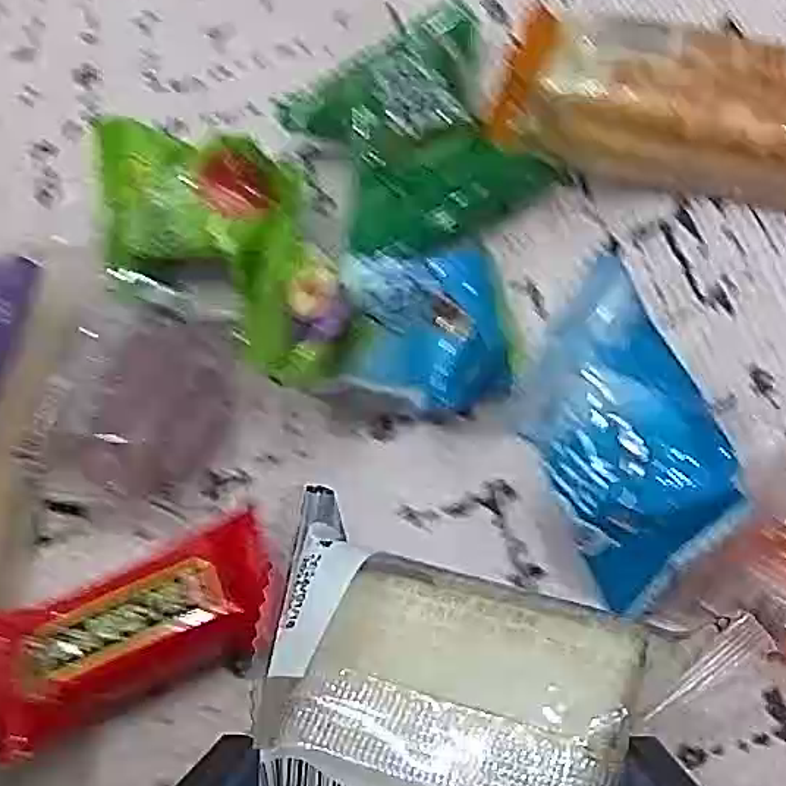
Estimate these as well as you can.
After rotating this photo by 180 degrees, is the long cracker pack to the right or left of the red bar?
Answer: left
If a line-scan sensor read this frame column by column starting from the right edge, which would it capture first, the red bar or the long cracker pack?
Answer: the long cracker pack
